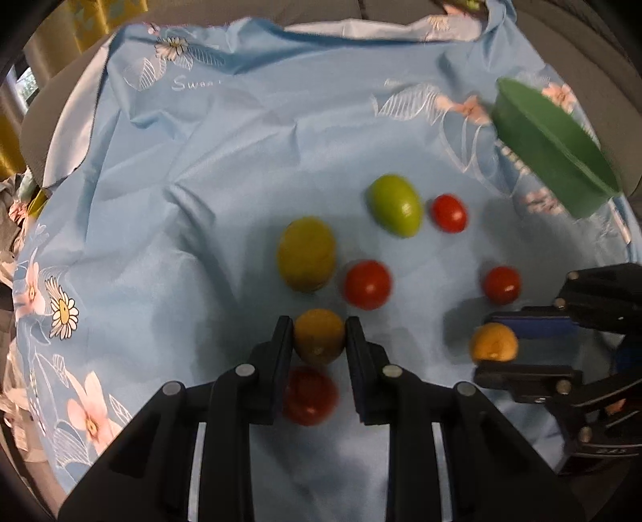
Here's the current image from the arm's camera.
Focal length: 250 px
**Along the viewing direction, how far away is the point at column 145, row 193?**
14.5 centimetres.

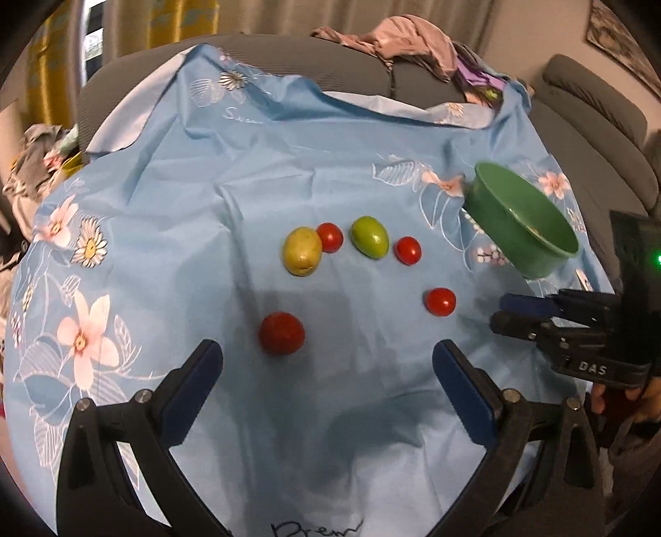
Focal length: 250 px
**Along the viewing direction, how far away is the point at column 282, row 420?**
14.3 centimetres.

